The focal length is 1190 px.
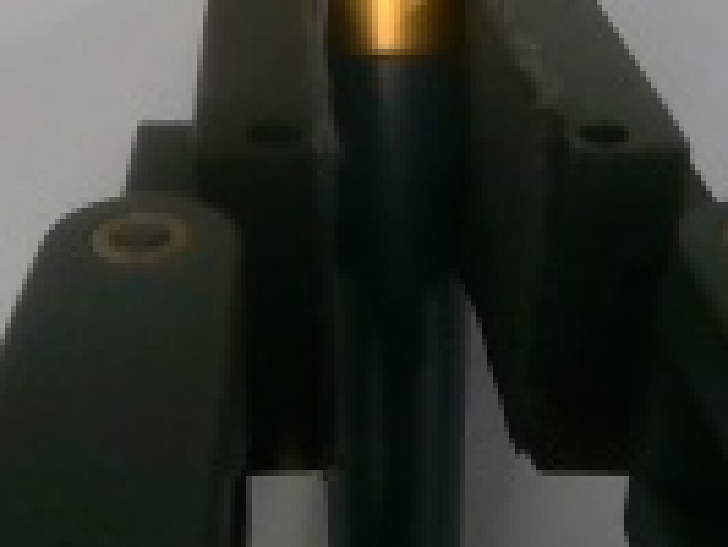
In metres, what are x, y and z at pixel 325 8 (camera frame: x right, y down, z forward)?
(-0.003, -0.023, 0.101)

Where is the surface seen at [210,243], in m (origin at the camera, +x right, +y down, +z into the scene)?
(-0.010, -0.002, 0.078)

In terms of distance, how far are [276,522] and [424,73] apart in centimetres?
4.2

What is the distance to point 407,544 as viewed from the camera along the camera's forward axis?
10.3 cm

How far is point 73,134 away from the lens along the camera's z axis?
113mm

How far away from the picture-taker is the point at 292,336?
0.283 feet

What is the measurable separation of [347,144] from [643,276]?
30 millimetres

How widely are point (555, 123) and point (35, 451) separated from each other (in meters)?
0.043

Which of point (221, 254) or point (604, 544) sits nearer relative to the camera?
point (221, 254)

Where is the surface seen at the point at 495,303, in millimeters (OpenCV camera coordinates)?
(10, 2, 96)

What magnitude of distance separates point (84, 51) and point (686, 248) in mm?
61

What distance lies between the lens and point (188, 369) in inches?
2.64

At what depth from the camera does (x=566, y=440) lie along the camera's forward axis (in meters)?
0.093

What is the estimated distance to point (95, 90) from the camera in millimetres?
113

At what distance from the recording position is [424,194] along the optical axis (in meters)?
0.103

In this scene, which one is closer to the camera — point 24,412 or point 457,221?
point 24,412

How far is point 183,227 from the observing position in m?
0.079

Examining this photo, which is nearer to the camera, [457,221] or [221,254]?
[221,254]

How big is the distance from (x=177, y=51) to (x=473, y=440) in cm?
4.6

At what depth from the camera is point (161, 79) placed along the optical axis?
113mm
